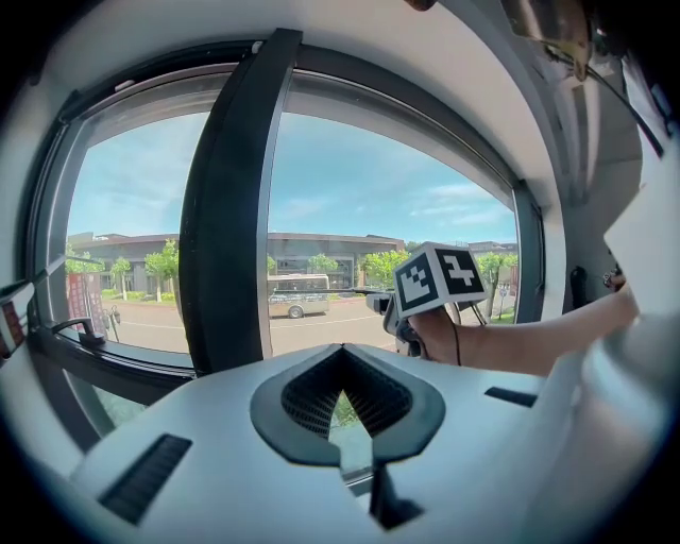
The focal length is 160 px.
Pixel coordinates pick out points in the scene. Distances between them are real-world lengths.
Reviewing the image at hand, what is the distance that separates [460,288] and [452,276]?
16 millimetres

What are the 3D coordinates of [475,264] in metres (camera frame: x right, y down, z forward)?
(0.171, -0.006, 0.165)

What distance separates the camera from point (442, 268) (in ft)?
0.511

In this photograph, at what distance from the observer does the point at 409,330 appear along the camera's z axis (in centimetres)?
20.2

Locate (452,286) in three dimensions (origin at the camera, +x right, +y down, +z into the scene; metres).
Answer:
(0.120, 0.018, 0.148)

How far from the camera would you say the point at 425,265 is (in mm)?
167

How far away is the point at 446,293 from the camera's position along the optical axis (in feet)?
0.475

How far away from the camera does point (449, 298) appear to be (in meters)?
0.144

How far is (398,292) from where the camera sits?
19.8cm

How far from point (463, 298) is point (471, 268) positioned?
0.139 feet

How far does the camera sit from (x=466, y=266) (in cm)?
16.1

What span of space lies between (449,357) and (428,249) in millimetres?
136

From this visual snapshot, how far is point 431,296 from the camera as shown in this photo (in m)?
0.155

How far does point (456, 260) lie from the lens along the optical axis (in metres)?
0.162

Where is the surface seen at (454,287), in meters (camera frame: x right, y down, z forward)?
(0.123, 0.019, 0.148)
